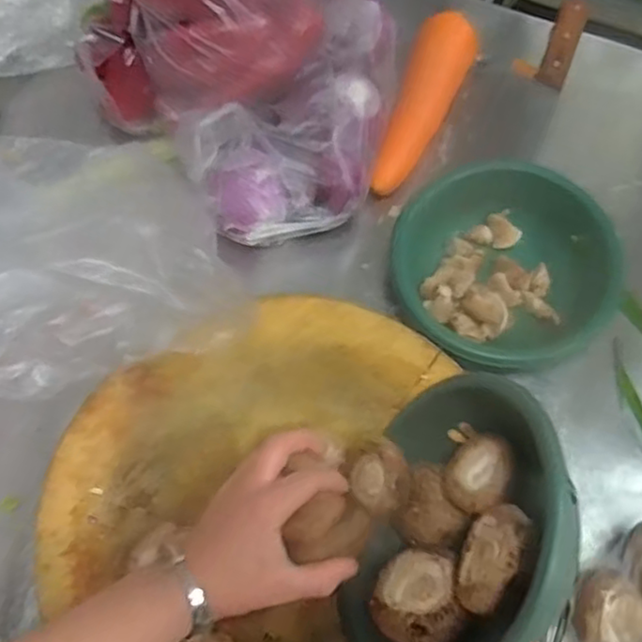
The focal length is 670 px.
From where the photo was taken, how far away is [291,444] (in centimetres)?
46.5

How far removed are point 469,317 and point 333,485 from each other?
0.787ft

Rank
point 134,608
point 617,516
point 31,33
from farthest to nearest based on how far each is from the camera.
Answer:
point 31,33 > point 617,516 > point 134,608

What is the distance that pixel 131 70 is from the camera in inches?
27.06

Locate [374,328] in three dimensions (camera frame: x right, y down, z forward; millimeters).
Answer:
(46, 7, 575)

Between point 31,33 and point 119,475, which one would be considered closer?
point 119,475

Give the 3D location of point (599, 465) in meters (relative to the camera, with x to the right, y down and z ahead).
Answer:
(0.252, 0.131, 0.599)

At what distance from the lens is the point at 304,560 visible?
0.434 m

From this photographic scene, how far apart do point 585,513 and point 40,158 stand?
0.613 m

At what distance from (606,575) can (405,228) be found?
13.33 inches

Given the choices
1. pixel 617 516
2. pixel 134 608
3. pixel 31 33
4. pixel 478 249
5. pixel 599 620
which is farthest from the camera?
pixel 31 33

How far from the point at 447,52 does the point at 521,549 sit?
0.503 meters

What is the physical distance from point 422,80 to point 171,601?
535 millimetres

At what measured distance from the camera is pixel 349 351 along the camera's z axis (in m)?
0.565

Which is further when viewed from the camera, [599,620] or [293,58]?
[293,58]

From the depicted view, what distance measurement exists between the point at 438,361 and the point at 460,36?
0.353 meters

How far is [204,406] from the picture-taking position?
1.776 feet

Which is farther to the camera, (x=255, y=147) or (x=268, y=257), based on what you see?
(x=268, y=257)

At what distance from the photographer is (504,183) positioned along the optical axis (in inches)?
25.67

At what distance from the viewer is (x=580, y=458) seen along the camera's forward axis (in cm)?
60.5

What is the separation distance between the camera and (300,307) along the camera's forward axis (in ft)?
1.911

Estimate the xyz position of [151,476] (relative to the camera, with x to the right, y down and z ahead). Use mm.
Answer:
(-134, 123, 535)

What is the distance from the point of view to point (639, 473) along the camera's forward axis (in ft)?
1.918
